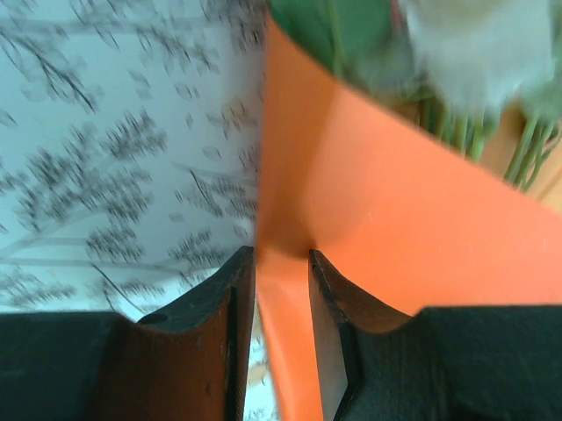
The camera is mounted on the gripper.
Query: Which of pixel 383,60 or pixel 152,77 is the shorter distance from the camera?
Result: Pixel 152,77
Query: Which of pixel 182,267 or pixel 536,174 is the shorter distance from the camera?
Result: Pixel 182,267
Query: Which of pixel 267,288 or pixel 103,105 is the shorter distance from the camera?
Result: Pixel 103,105
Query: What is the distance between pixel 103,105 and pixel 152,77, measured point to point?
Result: About 0.017 m
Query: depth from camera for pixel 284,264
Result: About 0.163 m
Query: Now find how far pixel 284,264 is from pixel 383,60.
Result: About 0.099 m
